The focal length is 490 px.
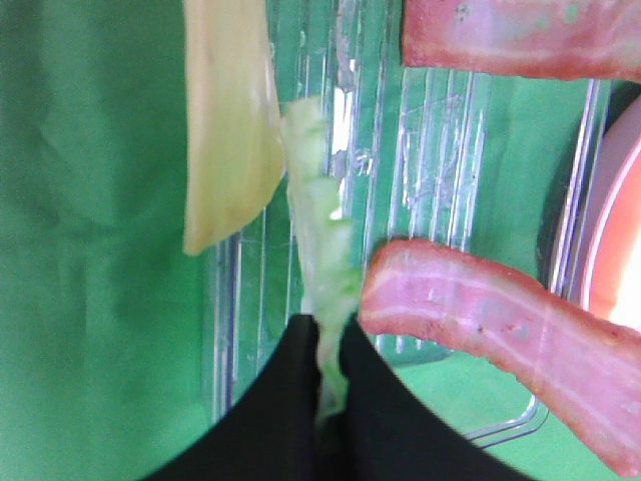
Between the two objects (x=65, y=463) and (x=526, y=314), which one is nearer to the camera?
(x=65, y=463)

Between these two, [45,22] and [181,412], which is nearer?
[45,22]

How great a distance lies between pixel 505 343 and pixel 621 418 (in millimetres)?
46

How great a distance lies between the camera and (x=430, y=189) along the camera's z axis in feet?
0.691

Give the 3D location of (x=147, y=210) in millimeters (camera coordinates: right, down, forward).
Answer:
(-56, -2, 163)

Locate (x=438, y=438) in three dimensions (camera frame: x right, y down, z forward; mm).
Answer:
(17, 30, 69)

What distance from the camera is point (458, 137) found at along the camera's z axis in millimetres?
210

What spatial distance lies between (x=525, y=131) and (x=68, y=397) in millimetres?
212

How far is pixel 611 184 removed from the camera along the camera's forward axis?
21.5cm

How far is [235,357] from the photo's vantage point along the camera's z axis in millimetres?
190

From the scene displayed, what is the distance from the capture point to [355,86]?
18.4 cm

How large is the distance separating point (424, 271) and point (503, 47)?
0.094 metres

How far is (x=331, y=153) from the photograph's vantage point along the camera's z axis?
18.7cm

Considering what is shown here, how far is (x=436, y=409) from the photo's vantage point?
0.245m

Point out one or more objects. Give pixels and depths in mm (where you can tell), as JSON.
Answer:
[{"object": "lettuce", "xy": [324, 234]}, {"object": "cheese", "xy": [226, 110]}, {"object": "bacon", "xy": [490, 326], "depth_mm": 207}]

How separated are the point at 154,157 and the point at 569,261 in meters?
0.187

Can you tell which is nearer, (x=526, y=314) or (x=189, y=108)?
(x=189, y=108)

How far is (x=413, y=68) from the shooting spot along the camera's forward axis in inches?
7.59
